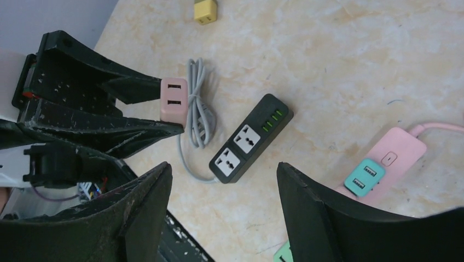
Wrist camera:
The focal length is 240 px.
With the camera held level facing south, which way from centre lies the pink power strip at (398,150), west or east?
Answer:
west
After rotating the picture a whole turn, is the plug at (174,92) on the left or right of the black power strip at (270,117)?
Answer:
left
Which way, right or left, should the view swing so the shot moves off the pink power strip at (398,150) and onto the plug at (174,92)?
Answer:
left
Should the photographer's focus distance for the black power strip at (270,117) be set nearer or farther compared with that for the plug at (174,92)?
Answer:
farther
